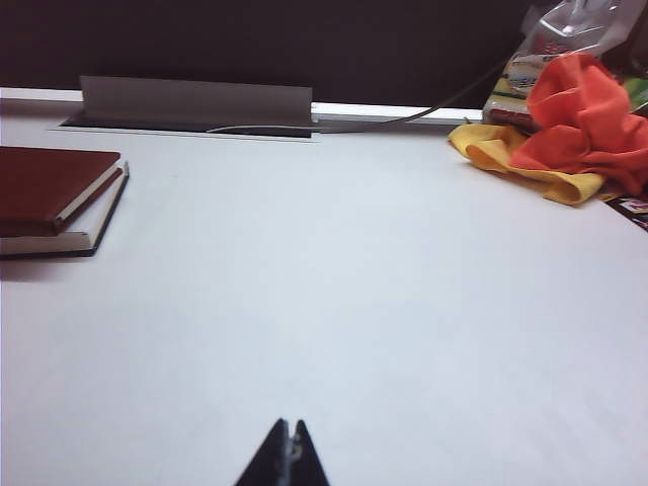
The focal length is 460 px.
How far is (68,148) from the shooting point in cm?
61.1

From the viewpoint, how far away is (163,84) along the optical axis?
741mm

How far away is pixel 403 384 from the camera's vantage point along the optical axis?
29.3 cm

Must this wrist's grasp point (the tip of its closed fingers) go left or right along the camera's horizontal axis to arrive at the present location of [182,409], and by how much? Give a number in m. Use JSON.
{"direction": "left", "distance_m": 0.076}

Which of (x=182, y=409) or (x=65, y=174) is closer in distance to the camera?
(x=182, y=409)

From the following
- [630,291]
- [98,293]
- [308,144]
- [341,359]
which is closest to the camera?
[341,359]

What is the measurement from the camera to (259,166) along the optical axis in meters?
0.59

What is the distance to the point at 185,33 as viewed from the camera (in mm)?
728

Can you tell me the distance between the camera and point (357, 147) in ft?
2.23

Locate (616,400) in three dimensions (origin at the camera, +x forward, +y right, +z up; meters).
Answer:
(0.292, 0.181, -0.100)

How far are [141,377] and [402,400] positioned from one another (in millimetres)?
162

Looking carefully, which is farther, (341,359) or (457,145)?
(457,145)

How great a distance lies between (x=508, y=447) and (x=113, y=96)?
750mm

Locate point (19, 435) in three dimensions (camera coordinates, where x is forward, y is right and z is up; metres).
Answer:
(0.246, -0.166, -0.104)

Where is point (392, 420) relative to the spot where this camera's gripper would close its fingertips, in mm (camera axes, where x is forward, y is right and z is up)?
(173, 45, -67)

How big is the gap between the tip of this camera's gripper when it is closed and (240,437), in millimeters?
178

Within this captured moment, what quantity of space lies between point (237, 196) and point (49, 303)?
0.22 meters

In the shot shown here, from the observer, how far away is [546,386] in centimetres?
29.9

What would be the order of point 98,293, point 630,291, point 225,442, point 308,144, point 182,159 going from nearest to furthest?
1. point 225,442
2. point 98,293
3. point 630,291
4. point 182,159
5. point 308,144

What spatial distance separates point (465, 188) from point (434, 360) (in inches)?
12.15

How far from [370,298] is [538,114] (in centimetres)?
40.8

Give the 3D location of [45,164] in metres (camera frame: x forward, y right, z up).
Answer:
(0.445, -0.274, 0.074)

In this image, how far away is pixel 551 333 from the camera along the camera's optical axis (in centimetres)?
34.4

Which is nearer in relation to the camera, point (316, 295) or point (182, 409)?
point (182, 409)

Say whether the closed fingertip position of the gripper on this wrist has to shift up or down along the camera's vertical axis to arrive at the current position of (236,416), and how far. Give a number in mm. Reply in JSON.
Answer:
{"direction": "down", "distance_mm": 64}

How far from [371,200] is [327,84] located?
33.8 centimetres

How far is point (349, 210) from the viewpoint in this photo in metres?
0.50
